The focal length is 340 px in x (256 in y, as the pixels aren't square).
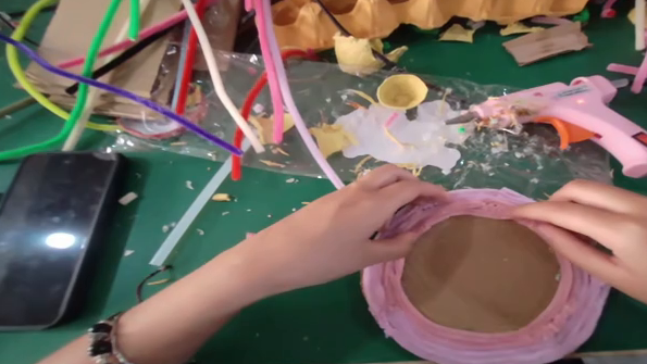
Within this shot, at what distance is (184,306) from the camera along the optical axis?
15.9 cm

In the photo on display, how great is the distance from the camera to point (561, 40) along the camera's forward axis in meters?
0.288

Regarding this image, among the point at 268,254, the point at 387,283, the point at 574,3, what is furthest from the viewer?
the point at 574,3

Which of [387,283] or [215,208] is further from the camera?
[215,208]

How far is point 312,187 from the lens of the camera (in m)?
0.264

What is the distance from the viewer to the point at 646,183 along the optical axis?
21.4cm

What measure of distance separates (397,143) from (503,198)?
0.309 ft

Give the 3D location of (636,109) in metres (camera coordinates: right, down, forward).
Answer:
(0.248, -0.077, 0.247)

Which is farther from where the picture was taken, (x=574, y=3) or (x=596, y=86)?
(x=574, y=3)

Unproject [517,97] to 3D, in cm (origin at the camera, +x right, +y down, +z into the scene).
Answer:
(14.2, -8.2, 24.0)

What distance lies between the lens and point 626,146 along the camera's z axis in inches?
8.16

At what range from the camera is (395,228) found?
0.734 ft

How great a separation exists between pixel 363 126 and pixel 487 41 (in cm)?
16.4

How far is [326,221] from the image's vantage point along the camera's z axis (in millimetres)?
176

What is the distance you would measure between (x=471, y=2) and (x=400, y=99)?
0.135 meters

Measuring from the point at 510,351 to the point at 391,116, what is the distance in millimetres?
223

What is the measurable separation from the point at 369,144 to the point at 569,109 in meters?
0.146

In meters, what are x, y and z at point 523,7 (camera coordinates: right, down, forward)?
(0.177, -0.203, 0.296)

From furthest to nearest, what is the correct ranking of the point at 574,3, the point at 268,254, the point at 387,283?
the point at 574,3, the point at 387,283, the point at 268,254

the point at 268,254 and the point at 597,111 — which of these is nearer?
the point at 268,254

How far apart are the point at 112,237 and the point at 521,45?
1.279 feet

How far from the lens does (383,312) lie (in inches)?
7.69

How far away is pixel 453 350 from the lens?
0.179m
